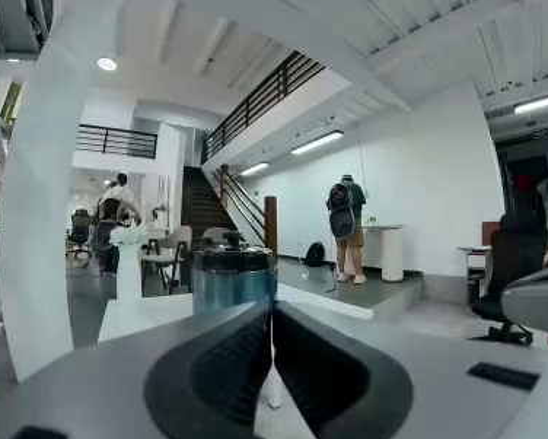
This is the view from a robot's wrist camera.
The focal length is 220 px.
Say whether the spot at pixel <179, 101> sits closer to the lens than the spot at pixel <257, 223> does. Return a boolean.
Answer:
False
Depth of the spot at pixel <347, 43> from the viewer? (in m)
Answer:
Roughly 1.77 metres.
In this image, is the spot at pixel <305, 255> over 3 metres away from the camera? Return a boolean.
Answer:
True
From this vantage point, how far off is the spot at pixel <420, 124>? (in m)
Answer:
Roughly 2.67 metres.
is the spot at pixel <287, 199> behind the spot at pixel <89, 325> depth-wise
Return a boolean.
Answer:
True
